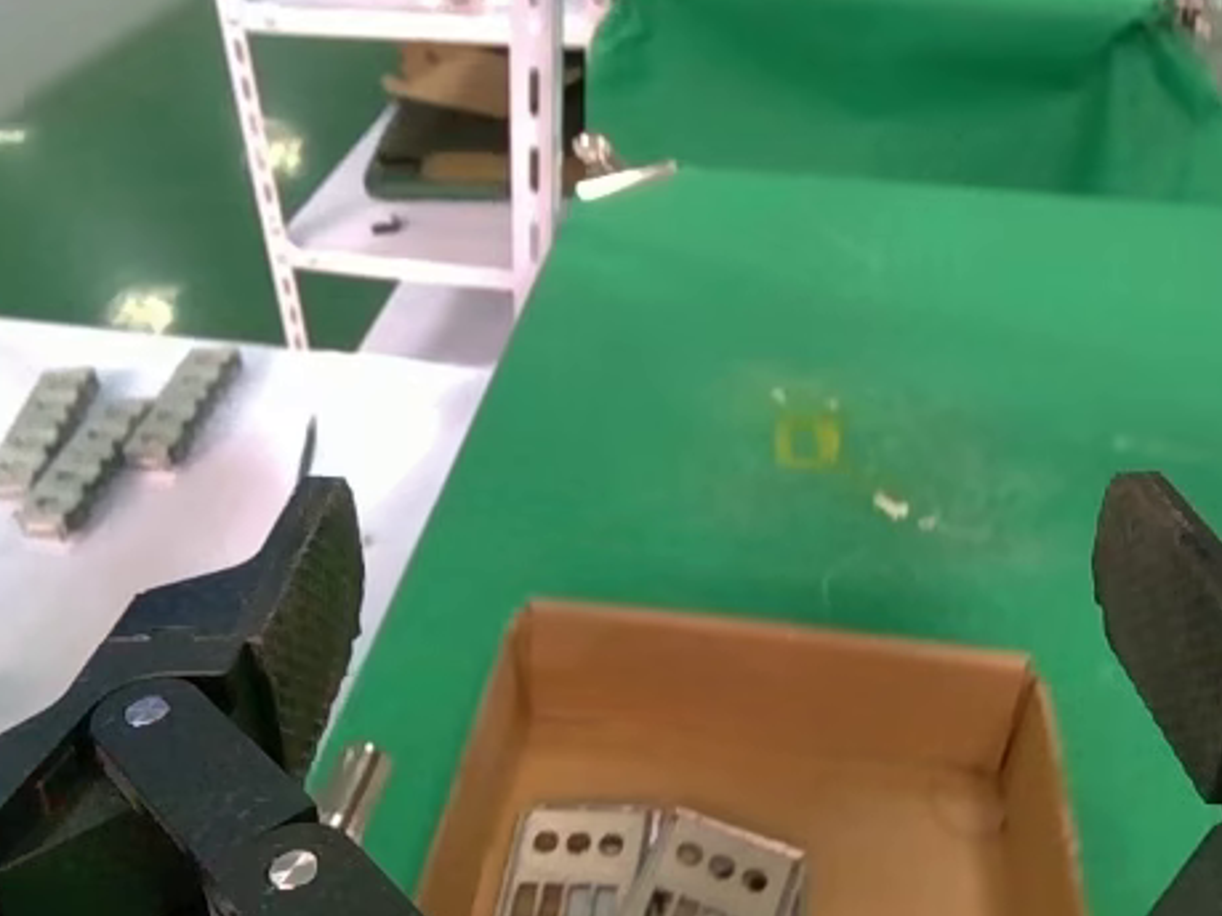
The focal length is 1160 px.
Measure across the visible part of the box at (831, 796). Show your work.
Physical span ≈ 18.9 cm
Endpoints: (451, 796), (1063, 796)
Apparent span = 1063 − 451 = 612 px
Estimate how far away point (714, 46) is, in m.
1.239
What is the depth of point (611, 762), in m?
0.407
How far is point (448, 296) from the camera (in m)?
2.036
